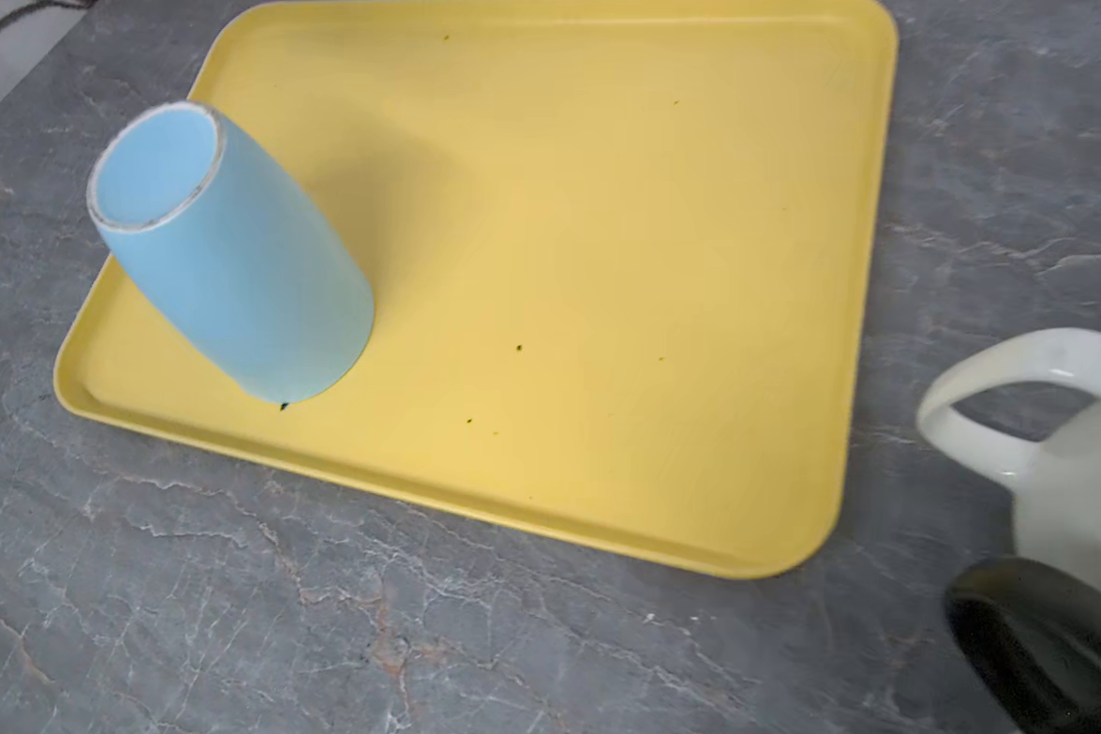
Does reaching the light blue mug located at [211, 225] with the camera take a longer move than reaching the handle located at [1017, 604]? yes
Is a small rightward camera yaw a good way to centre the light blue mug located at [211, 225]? no
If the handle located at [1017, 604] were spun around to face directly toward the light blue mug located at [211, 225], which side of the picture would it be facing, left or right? left
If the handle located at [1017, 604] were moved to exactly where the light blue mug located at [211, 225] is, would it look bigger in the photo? no
